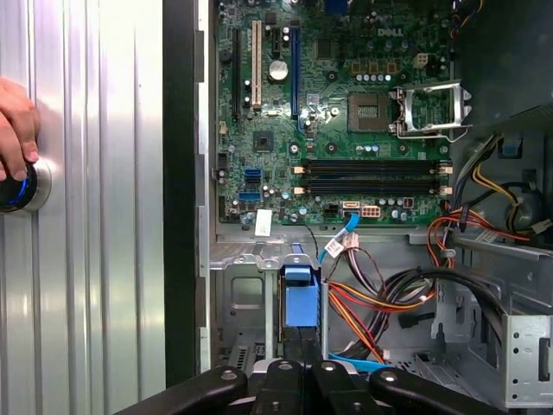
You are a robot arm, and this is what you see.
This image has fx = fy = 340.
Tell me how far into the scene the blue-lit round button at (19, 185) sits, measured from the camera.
351 mm.
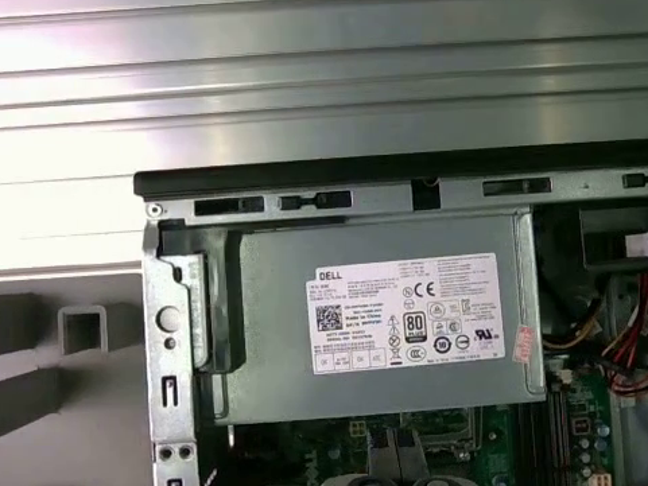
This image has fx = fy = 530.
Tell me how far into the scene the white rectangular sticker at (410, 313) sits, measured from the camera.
212 mm.
